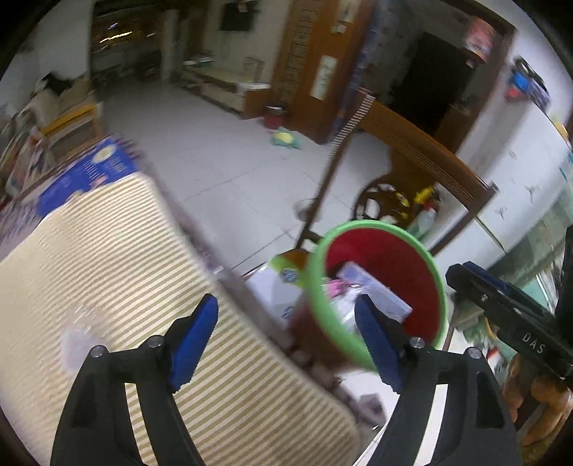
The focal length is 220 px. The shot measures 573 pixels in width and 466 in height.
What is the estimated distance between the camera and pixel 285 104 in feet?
6.91

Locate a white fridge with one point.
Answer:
(529, 172)

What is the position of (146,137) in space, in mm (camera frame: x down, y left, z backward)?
(-1028, 1387, -1686)

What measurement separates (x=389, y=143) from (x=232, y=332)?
0.51m

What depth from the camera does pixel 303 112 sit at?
2.05 metres

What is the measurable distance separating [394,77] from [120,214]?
3.64m

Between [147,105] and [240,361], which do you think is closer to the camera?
[240,361]

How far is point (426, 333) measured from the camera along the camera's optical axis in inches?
11.25

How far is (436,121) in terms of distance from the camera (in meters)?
2.47

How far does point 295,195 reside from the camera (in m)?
1.58

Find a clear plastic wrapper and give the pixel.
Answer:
[78, 333]

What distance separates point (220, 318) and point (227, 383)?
0.08 meters

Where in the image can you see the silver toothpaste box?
(372,290)

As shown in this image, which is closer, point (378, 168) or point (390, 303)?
point (390, 303)

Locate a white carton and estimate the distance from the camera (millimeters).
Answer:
[275,290], 509 millimeters

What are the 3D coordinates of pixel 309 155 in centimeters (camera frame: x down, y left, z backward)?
(-81.6, -21.8, -198.4)

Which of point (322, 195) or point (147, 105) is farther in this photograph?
point (147, 105)

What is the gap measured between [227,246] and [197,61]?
325.3 cm

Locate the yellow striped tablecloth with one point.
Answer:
[89,251]

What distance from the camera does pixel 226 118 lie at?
2.17 m

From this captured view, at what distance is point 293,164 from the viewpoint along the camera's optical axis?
1.83 m

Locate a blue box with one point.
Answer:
[85,172]

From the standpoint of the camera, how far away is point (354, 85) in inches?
69.11
